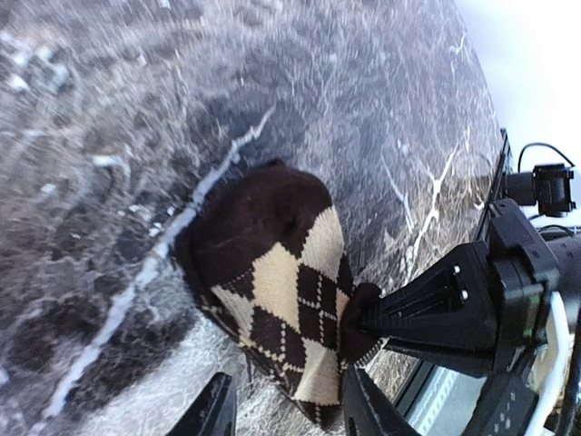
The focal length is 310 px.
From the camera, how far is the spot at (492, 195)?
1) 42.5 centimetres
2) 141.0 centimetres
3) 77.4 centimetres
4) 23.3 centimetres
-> 1) 42.5 centimetres
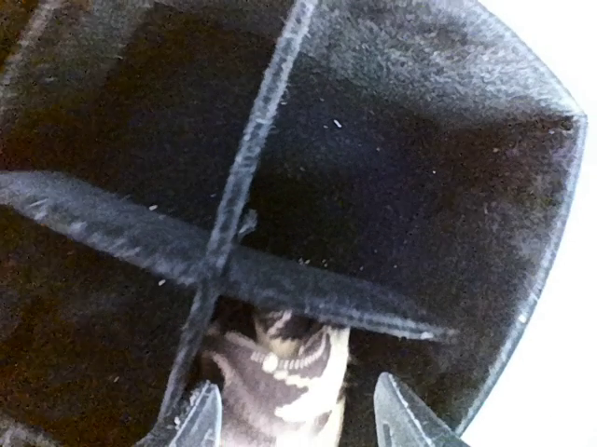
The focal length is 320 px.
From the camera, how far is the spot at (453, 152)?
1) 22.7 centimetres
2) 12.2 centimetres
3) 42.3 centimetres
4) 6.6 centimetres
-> 2) 12.2 centimetres
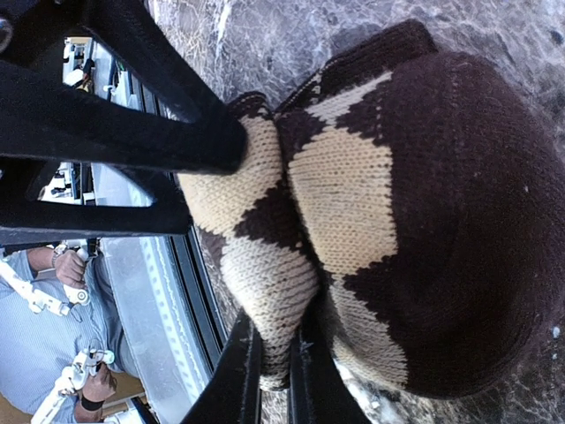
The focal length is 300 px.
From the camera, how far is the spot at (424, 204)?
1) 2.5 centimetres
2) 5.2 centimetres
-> 2) 5.2 centimetres
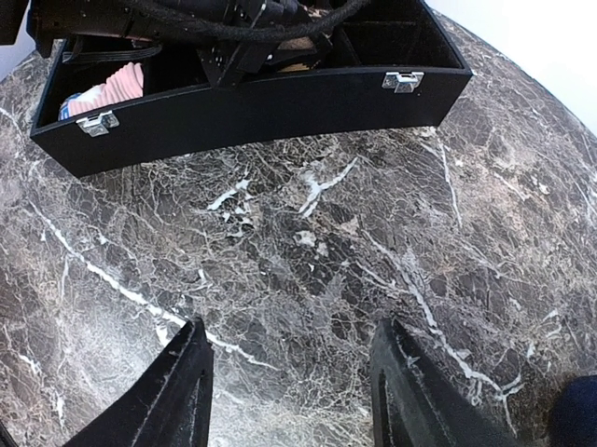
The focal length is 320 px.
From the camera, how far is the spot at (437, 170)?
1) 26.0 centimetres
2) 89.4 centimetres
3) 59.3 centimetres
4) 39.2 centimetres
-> 1) 26.0 centimetres
